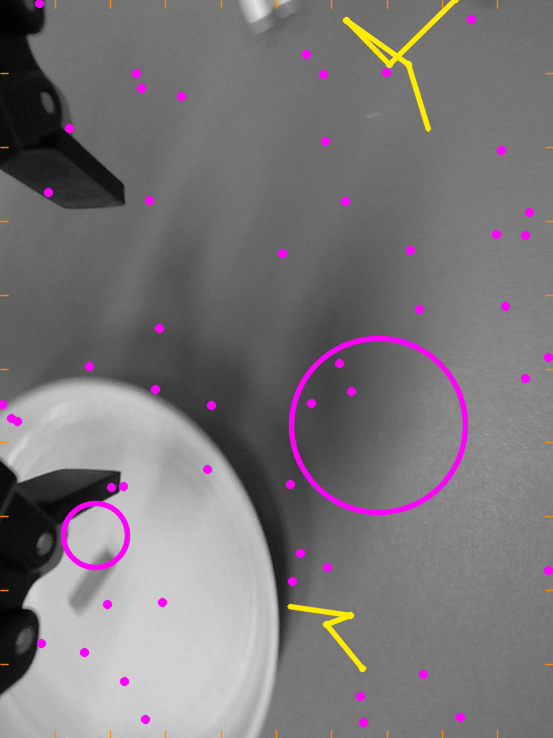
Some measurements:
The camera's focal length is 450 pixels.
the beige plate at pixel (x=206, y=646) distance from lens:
20.2cm
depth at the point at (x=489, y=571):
17.4cm
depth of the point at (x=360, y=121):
21.0cm
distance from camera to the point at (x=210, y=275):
22.7cm
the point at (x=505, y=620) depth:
17.0cm
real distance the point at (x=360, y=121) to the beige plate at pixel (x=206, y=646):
25.4cm
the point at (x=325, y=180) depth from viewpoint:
21.2cm
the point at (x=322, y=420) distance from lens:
20.1cm
